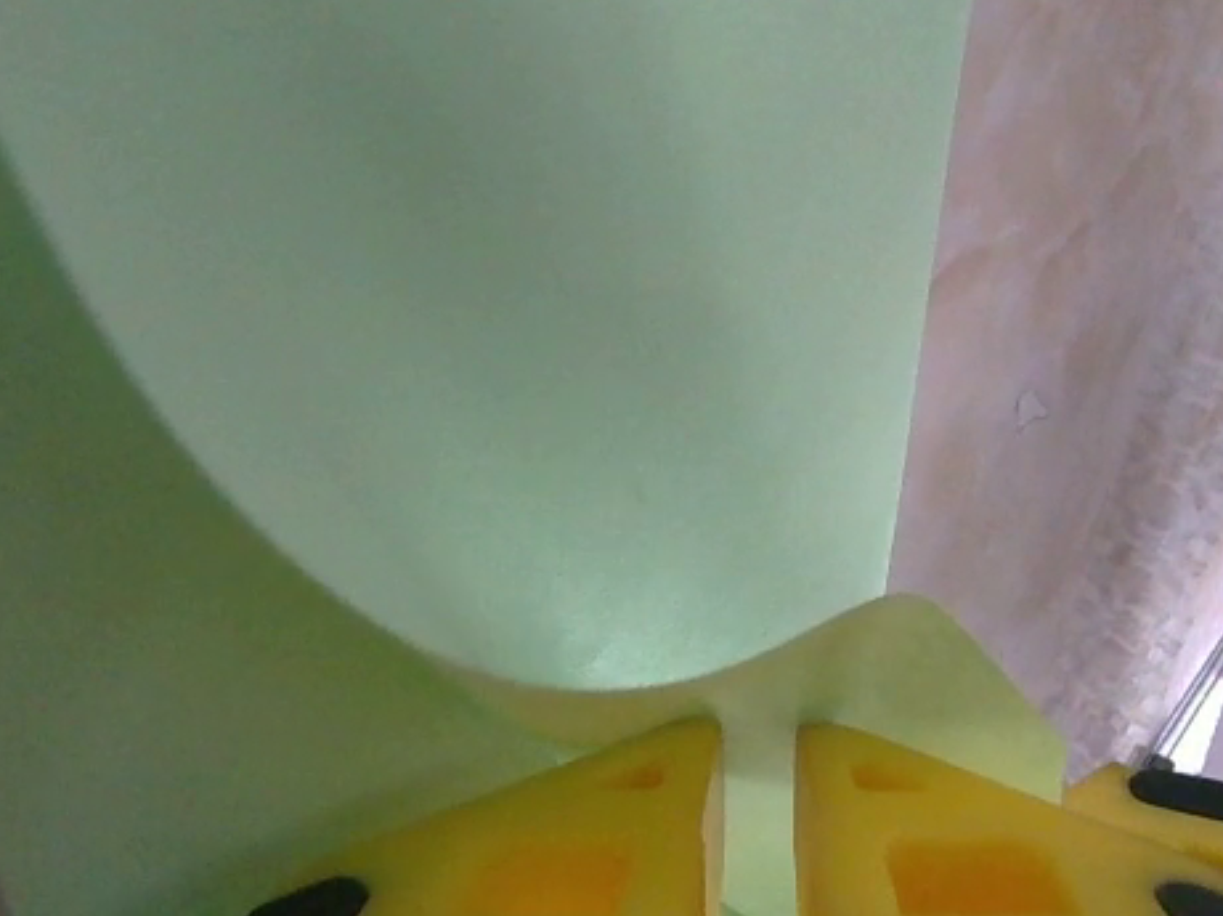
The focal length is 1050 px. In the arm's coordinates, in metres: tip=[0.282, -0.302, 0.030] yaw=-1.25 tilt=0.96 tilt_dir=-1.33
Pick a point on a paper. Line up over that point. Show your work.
Paper: pixel (454, 227)
Going straight down, the gripper lands at: (659, 715)
Gap right in the picture ~ -0.012 m
Gap up in the picture ~ 0.052 m
Picture right, in the arm's axes = (cos(yaw), sin(yaw)) = (cos(-1.25), sin(-1.25)) = (0.315, -0.949)
Picture up, in the arm's axes = (-sin(yaw), cos(yaw)) = (0.949, 0.315)
Move = gap right * picture right + gap up * picture up = -0.012 * (0.315, -0.949) + 0.052 * (0.949, 0.315) = (0.046, 0.028) m
Goal = tip + move = (0.282, -0.302) + (0.046, 0.028) = (0.328, -0.274) m
Distance to move = sqrt(0.046**2 + 0.028**2) = 0.054 m
Lined up before moving (within 0.02 m)? 0.054 >= 0.02, so no
